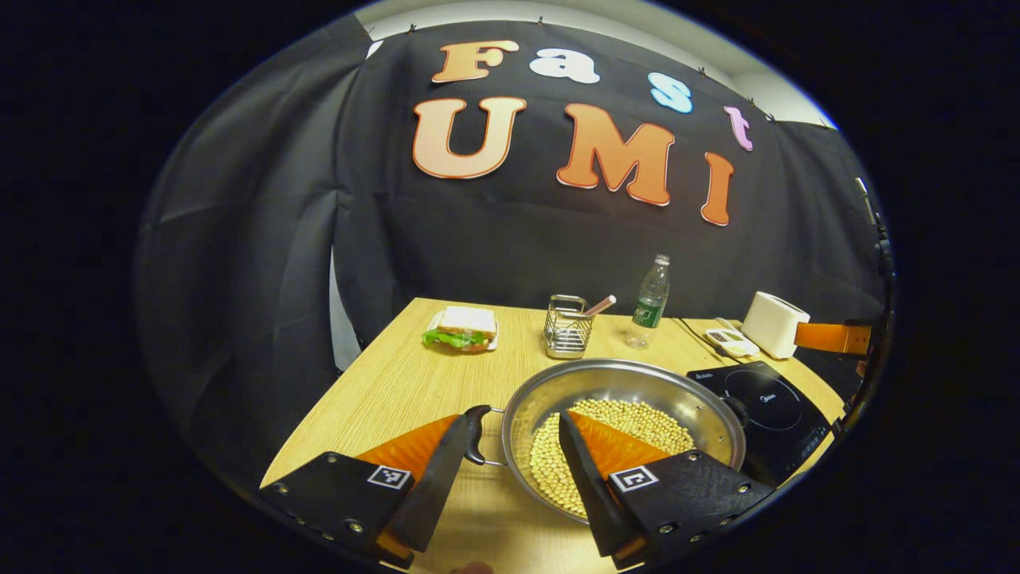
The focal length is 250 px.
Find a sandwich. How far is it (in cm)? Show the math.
Location: (465, 328)
Edge pixels: (435, 326), (496, 331)
Span in the image = sqrt((496 - 435)**2 + (331 - 326)**2) = 61 px
Real span ~ 10.7 cm
Depth = focal length * real span / span in the image = 250 * 10.7 / 61 = 43.9 cm
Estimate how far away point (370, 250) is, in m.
0.67
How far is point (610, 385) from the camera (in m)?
0.30
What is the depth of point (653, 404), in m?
0.28
